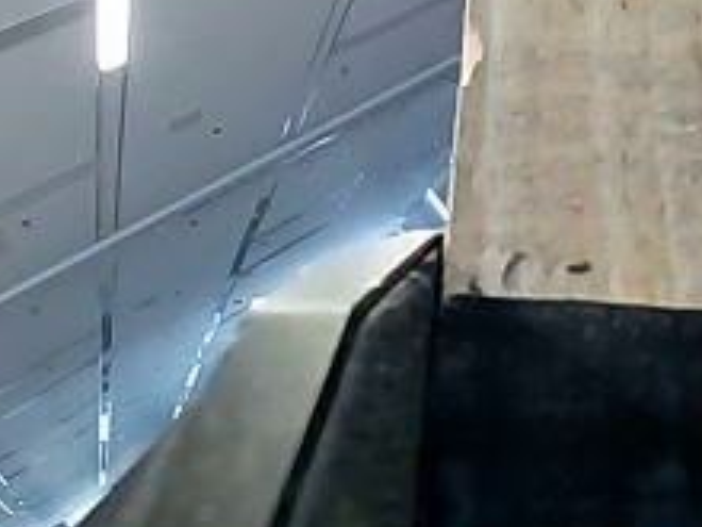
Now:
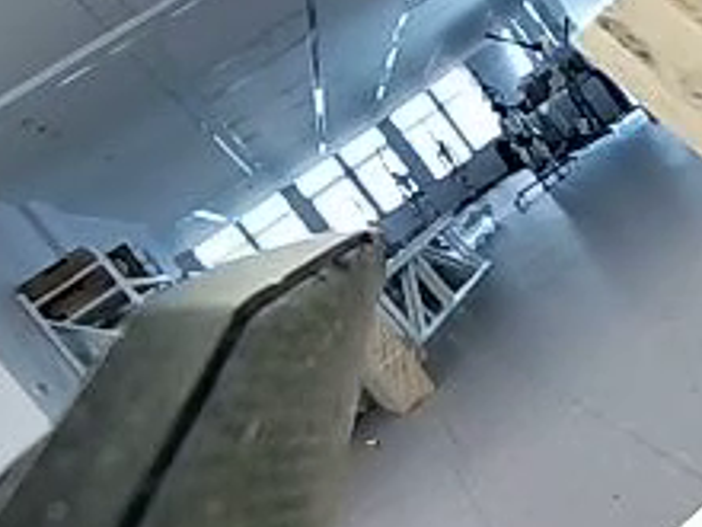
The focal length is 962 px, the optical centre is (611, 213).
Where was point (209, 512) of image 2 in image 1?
on the gripper
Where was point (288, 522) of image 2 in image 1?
on the gripper
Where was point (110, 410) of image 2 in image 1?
on the gripper
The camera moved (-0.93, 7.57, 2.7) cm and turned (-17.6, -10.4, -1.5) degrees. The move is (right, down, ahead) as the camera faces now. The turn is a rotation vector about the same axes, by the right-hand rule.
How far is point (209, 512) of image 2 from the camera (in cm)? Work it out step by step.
Same point in image 1: it moves with the camera, so can't triangulate
Depth ≈ 6.4 cm
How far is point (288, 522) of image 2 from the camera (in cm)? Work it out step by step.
Same point in image 1: it moves with the camera, so can't triangulate
Depth ≈ 7.7 cm
